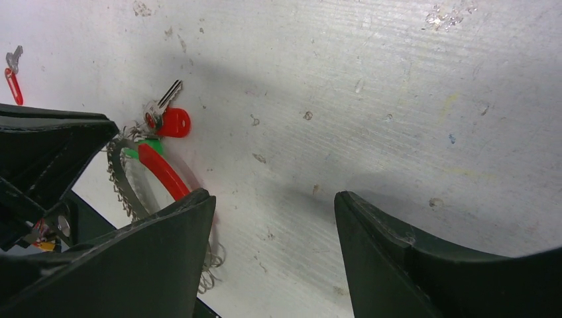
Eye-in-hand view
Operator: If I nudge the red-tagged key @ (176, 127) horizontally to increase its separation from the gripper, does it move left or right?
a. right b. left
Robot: b
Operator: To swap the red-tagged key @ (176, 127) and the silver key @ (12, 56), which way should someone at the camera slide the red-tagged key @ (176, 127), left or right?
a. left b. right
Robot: a
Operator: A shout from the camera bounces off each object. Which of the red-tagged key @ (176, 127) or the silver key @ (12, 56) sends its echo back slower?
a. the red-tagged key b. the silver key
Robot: b
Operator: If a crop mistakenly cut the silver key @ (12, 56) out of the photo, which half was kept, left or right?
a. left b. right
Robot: b
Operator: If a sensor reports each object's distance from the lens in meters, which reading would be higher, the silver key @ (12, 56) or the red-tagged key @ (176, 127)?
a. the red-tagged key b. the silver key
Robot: b
